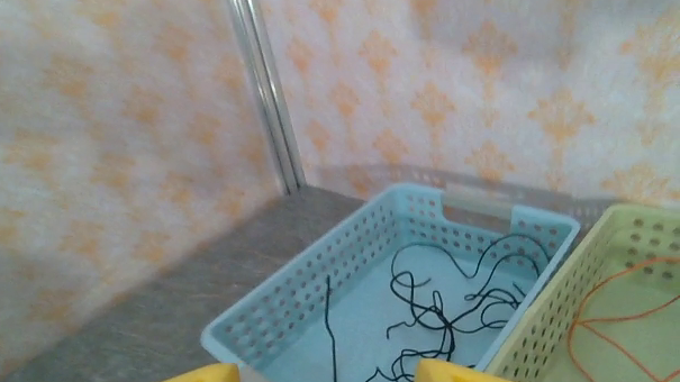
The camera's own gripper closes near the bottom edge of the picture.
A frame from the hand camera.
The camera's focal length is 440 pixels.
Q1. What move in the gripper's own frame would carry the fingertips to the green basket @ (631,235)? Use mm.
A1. right: 281; down: 119; forward: 283

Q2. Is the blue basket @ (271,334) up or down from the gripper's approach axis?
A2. down

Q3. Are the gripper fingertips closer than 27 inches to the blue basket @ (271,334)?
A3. yes

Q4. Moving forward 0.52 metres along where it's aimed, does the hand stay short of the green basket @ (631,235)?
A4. no

